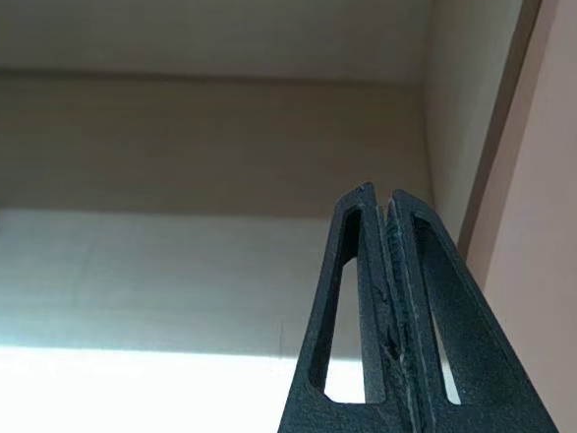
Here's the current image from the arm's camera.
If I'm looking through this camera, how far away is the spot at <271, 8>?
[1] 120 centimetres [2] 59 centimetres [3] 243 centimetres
[1] 120 centimetres
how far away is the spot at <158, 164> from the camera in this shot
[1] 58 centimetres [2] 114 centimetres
[2] 114 centimetres
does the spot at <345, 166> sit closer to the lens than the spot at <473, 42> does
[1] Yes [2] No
[2] No
